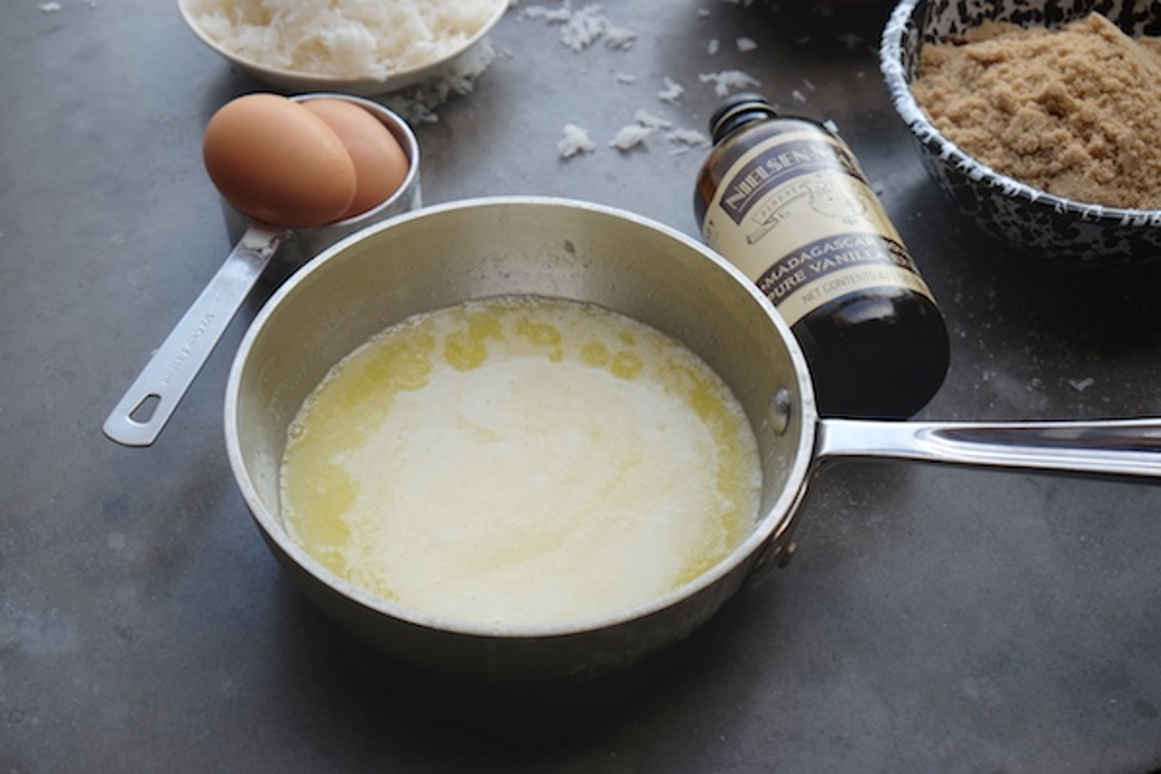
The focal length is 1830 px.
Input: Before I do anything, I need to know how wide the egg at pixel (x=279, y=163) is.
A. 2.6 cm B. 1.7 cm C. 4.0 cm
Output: C
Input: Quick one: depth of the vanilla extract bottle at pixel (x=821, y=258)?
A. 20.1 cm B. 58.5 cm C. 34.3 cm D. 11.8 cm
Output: B
